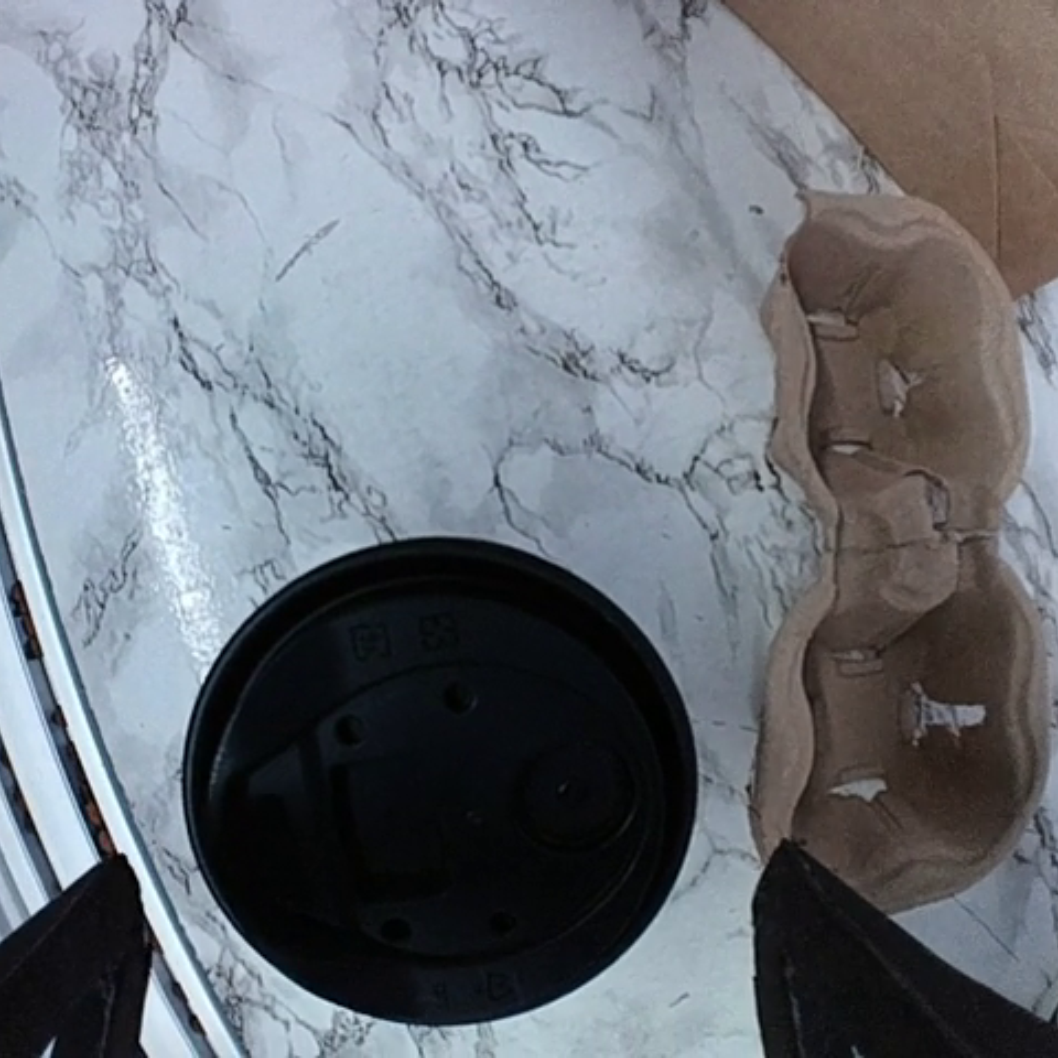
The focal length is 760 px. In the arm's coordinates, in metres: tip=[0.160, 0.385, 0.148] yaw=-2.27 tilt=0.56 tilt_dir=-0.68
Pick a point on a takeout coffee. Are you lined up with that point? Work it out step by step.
Takeout coffee: pixel (441, 776)
Going straight down, the gripper lands at: (451, 867)
Offset right in the picture ≈ -0.001 m
Offset up in the picture ≈ 0.015 m
Picture right, in the arm's axes = (cos(yaw), sin(yaw)) = (cos(-2.27), sin(-2.27)) = (-0.644, -0.765)
Picture up, in the arm's axes = (-sin(yaw), cos(yaw)) = (0.765, -0.644)
Move = offset right × picture right + offset up × picture up = -0.001 × (-0.644, -0.765) + 0.015 × (0.765, -0.644) = (0.012, -0.009) m
Target = tip + move = (0.160, 0.385) + (0.012, -0.009) = (0.172, 0.376) m
Distance to move = √(0.012² + (-0.009)²) = 0.015 m
Lined up (within 0.02 m)? 0.015 < 0.02, so yes
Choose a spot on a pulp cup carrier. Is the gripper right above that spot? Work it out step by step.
Pulp cup carrier: pixel (902, 574)
Going straight down, the gripper lands at: (451, 867)
Offset right in the picture ≈ 0.129 m
Offset up in the picture ≈ 0.046 m
Picture right, in the arm's axes = (cos(yaw), sin(yaw)) = (cos(-2.27), sin(-2.27)) = (-0.644, -0.765)
Picture up, in the arm's axes = (-sin(yaw), cos(yaw)) = (0.765, -0.644)
Move = offset right × picture right + offset up × picture up = 0.129 × (-0.644, -0.765) + 0.046 × (0.765, -0.644) = (-0.048, -0.128) m
Target = tip + move = (0.160, 0.385) + (-0.048, -0.128) = (0.112, 0.257) m
Distance to move = √((-0.048)² + (-0.128)²) = 0.137 m
Lined up (within 0.02 m)? 0.137 ≥ 0.02, so no
